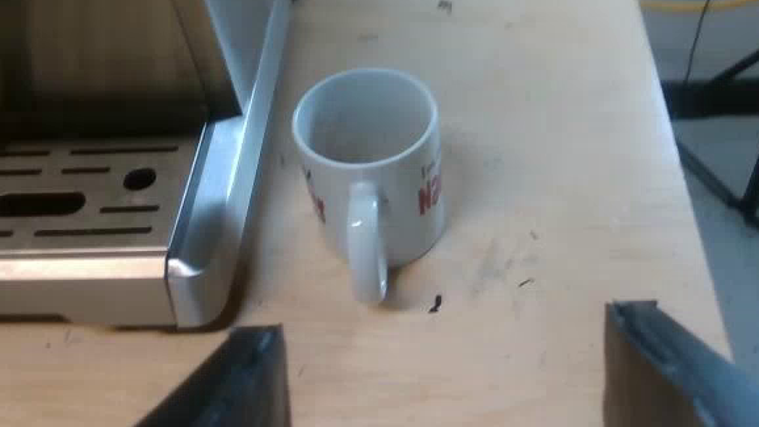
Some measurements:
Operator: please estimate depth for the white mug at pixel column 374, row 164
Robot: It's 16.7 in away.
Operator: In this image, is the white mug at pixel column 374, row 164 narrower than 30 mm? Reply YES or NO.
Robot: NO
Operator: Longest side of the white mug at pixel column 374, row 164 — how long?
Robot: Roughly 4.8 in at its longest.
